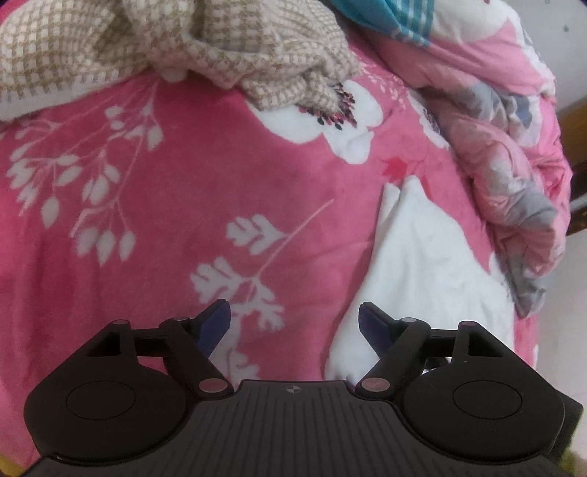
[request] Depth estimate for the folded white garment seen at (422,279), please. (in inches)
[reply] 11.6 in
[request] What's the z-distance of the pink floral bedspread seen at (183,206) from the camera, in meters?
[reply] 0.188 m
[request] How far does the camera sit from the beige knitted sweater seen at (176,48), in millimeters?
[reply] 153 mm
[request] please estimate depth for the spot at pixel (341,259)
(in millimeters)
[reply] 255 mm
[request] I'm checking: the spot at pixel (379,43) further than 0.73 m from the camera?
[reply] no
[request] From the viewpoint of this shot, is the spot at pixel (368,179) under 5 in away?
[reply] no
